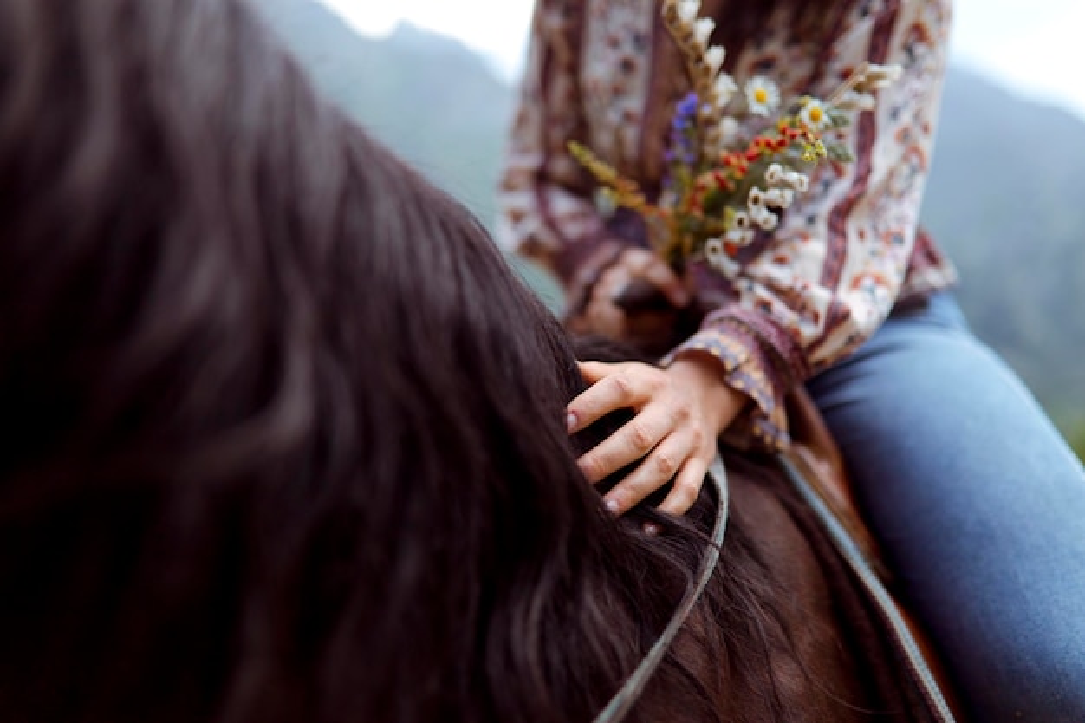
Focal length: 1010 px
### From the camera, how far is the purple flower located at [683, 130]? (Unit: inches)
35.8

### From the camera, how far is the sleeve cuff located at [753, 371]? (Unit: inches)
31.9

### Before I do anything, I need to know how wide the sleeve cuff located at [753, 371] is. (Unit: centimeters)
11.2

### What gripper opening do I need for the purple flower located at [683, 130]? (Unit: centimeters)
2.2

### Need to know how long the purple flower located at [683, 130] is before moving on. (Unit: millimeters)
63

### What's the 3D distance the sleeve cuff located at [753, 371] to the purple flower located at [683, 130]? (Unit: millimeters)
242

